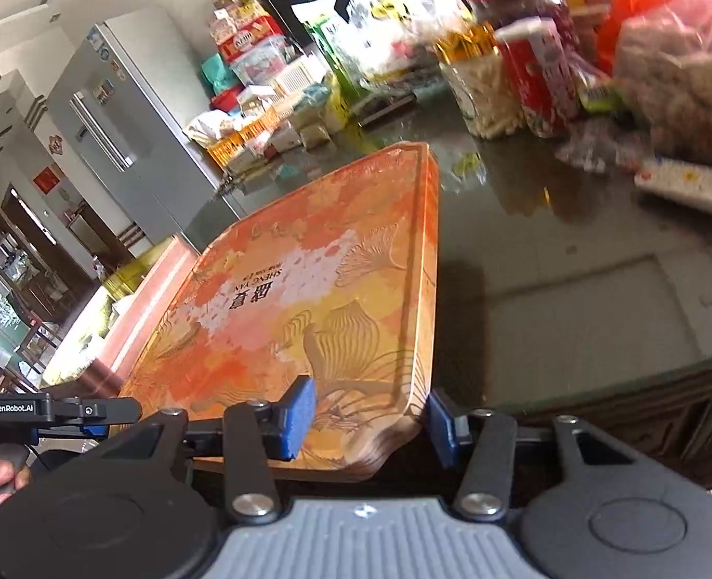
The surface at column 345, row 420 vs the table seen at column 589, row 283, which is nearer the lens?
the surface at column 345, row 420
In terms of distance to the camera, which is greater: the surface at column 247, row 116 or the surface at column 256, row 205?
the surface at column 247, row 116
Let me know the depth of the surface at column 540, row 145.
around 1.1 ft
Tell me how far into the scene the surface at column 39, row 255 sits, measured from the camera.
around 13.1 ft
